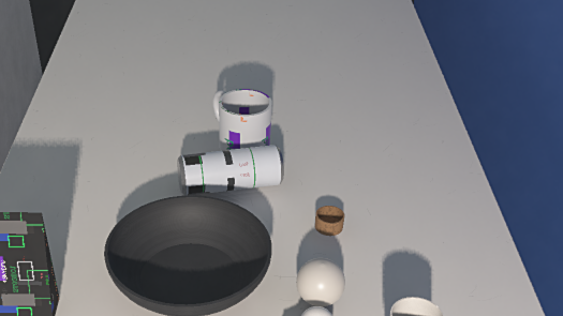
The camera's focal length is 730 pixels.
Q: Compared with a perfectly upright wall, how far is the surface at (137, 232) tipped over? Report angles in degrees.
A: 36
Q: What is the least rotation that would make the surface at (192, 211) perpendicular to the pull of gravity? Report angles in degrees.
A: 61
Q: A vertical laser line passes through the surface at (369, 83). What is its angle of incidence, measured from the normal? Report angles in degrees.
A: 0
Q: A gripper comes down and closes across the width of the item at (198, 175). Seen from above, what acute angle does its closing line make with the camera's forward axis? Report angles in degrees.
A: 14
